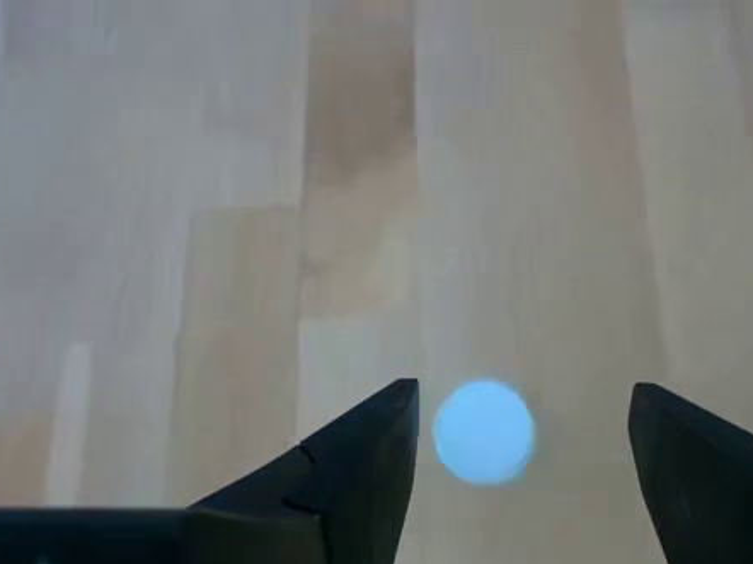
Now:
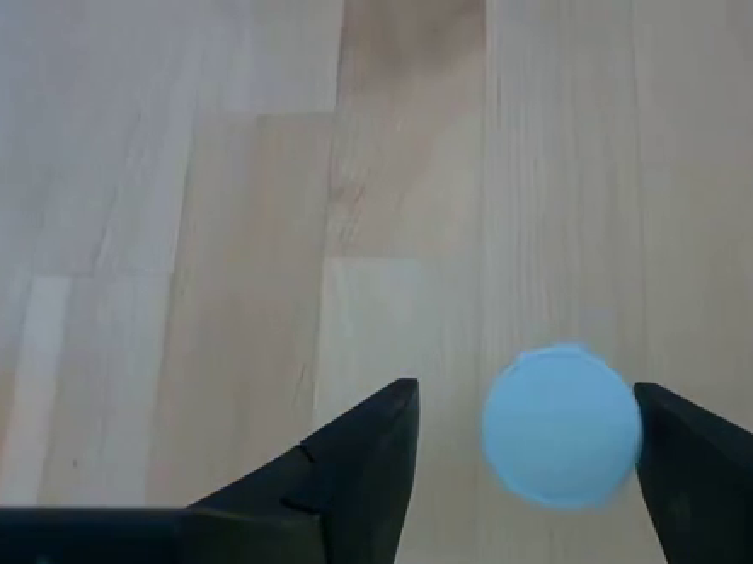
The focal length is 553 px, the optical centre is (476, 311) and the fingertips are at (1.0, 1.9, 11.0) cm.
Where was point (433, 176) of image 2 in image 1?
[380, 252]
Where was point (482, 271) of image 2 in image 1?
[420, 324]
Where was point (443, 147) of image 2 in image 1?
[387, 229]
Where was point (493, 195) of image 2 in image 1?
[425, 265]
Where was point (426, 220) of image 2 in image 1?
[376, 286]
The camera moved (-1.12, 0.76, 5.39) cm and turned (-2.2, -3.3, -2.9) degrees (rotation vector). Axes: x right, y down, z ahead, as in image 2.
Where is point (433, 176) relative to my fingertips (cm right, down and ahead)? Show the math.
In image 1: (380, 252)
Lens distortion: small
With the camera's turn undone = (380, 252) rotated by (2.2, 3.3, 2.9) degrees = (416, 227)
Disparity in y = 227 - 176 = 51 px
Pixels from centre = 227 - 311 = -84 px
Depth = (focal length · move down - pixels from centre · move ahead) / disparity = (553 · 0.76 - (-84) · 5.39) / 51 = (420.28 - (-452.76)) / 51 = 873.04 / 51 = 17.1 cm
Right of the camera = (x - centre x) · depth / focal length = (433 - 476) · 17.1 / 553 = -1.3 cm
Down from the camera = (y - centre y) · depth / focal length = (176 - 311) · 17.1 / 553 = -4.2 cm
Offset = (right, down, depth) - fingertips = (-1.3, -4.2, 17.1) - (1.0, 1.9, 11.0) = (-2.3, -6.1, 6.1) cm
Between the fingers? no
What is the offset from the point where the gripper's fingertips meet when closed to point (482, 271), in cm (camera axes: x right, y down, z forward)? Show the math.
In image 1: (420, 324)
Lens distortion: small
With the camera's turn undone = (420, 324) rotated by (2.2, 3.3, 2.9) degrees = (452, 301)
Disparity in x = 452 - 482 = -30 px
Pixels from centre = 452 - 476 = -24 px
Depth = (focal length · move right - pixels from centre · move ahead) / disparity = (553 · (-1.12) - (-24) · 5.39) / (-30) = (-619.36 - (-129.36)) / (-30) = -490 / (-30) = 16.3 cm
Right of the camera = (x - centre x) · depth / focal length = (482 - 476) · 16.3 / 553 = 0.2 cm
Down from the camera = (y - centre y) · depth / focal length = (271 - 311) · 16.3 / 553 = -1.2 cm
Offset = (right, down, depth) - fingertips = (0.2, -1.2, 16.3) - (1.0, 1.9, 11.0) = (-0.8, -3.1, 5.3) cm
Between the fingers? no
